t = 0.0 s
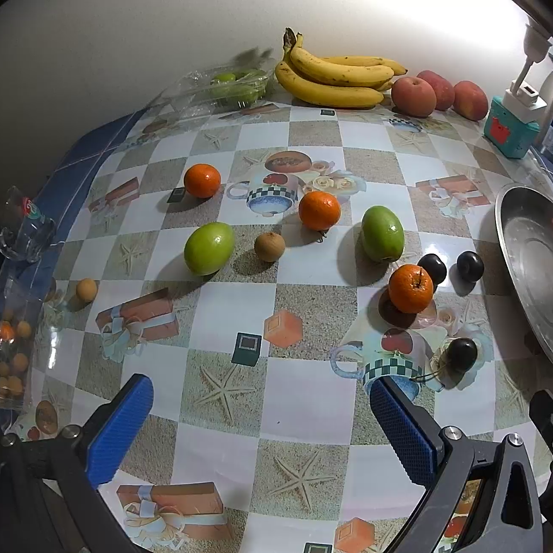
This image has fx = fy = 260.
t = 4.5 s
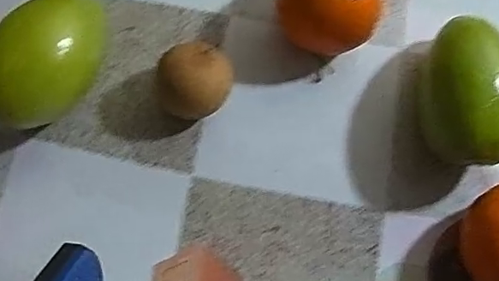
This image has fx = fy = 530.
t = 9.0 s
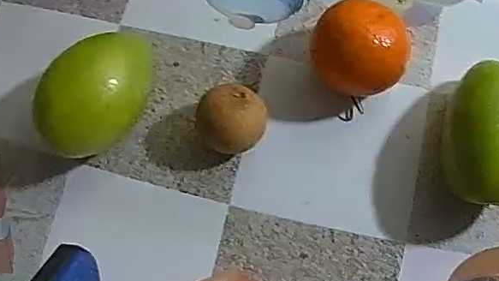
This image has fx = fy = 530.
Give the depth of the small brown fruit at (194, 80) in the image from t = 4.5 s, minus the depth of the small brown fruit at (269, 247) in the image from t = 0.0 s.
-1.8 in
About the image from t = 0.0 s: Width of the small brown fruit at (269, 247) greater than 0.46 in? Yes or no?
yes
